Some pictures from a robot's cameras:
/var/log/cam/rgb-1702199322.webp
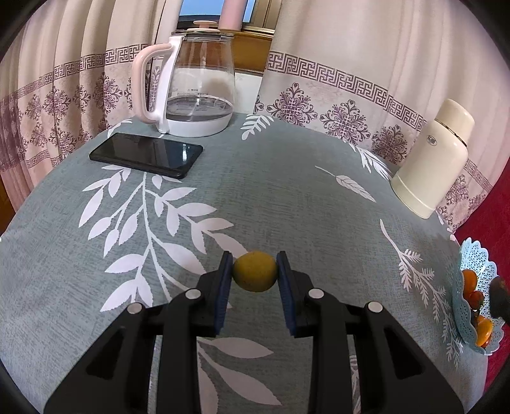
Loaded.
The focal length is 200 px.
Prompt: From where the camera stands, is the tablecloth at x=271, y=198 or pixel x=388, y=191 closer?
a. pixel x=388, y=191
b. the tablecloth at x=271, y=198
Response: b

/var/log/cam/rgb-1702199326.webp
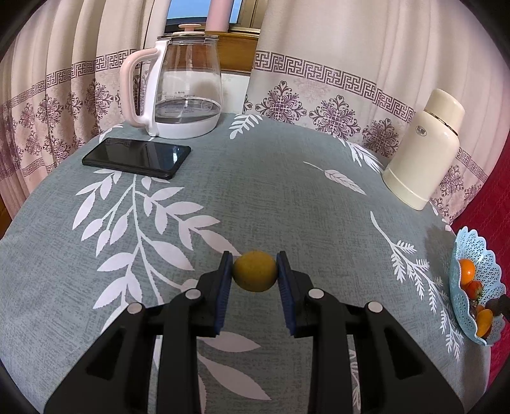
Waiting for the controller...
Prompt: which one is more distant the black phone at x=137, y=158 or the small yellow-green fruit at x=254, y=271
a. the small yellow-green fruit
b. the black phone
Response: b

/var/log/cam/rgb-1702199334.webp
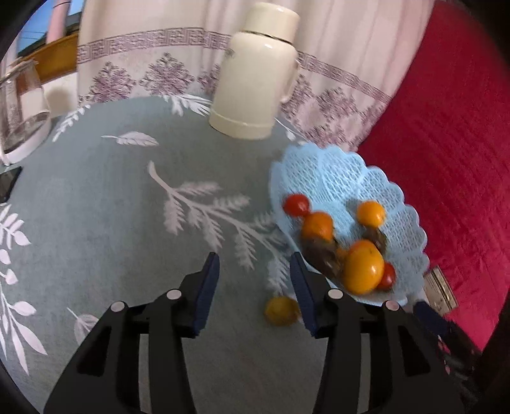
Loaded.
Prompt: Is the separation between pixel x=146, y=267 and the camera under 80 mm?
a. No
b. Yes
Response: a

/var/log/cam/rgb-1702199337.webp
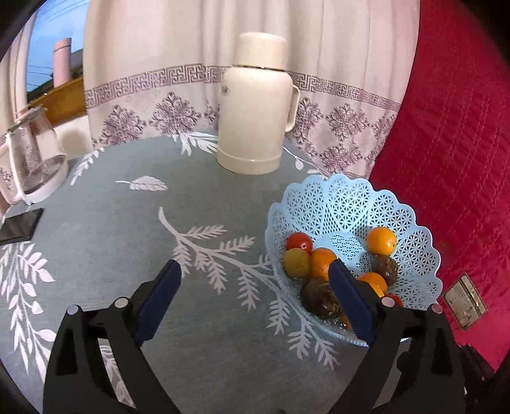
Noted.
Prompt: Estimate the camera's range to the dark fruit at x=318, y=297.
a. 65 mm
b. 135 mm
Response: b

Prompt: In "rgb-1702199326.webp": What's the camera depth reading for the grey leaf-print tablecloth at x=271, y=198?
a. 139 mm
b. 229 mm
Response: b

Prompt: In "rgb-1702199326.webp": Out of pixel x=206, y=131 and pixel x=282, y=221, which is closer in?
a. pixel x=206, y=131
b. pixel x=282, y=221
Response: b

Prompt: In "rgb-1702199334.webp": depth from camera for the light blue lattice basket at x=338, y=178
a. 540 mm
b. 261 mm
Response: b

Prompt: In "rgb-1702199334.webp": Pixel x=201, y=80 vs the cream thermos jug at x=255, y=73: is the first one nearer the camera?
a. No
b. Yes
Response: a

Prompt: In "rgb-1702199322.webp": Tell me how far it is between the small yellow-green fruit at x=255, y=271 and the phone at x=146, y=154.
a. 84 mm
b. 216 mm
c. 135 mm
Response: b

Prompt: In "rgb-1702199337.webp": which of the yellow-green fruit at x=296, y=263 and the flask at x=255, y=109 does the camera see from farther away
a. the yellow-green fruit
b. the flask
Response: b

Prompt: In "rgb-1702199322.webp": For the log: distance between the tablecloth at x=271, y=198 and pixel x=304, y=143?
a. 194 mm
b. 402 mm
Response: a

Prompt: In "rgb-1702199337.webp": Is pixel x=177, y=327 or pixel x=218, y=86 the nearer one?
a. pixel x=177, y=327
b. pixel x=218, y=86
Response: a

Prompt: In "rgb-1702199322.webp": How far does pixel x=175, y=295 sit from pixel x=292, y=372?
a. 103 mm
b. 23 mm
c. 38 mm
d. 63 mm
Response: a

